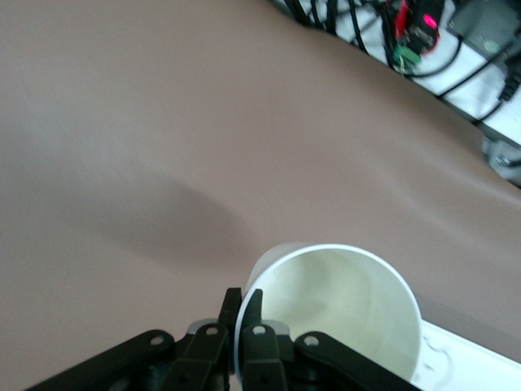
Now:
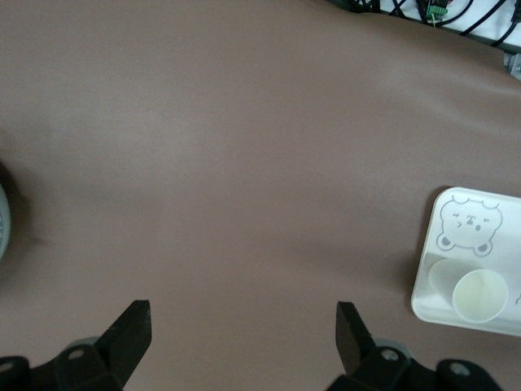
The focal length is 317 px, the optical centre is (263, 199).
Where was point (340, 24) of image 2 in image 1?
[278, 33]
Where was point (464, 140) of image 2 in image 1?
[416, 239]
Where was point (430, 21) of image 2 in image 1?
[397, 68]
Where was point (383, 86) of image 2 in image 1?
[318, 132]
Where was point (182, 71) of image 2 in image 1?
[24, 24]
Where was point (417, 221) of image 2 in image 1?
hidden
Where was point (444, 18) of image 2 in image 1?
[415, 70]
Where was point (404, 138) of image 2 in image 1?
[332, 214]
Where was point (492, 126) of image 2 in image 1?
[457, 230]
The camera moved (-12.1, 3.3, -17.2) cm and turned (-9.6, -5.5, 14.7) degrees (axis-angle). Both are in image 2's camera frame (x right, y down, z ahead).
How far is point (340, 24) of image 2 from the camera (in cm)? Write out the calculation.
Same point in image 1: (278, 33)
Lens distortion: small
With the camera's turn undone = (278, 33) rotated by (9.6, 5.5, -14.7) degrees = (257, -44)
Parallax in x = 257 - 340 = -83 px
Pixels from centre = 257 - 263 = -6 px
Depth = (focal length · move right - pixels from centre · move ahead) / parallax = (317 · (-12.1) - (-6) · (-17.2)) / (-83) = (-3835.7 - 103.2) / (-83) = -3938.9 / (-83) = 47.5 cm
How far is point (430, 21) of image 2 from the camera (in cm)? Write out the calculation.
Same point in image 1: (397, 68)
Lens distortion: small
With the camera's turn undone = (397, 68) rotated by (9.6, 5.5, -14.7) degrees = (399, -47)
Parallax in y = -47 - 21 = -68 px
Pixels from centre = -47 - 199 = -246 px
Depth = (focal length · move down - pixels from centre · move ahead) / parallax = (317 · 3.3 - (-246) · (-17.2)) / (-68) = (1046.1 - 4231.2) / (-68) = -3185.1 / (-68) = 46.8 cm
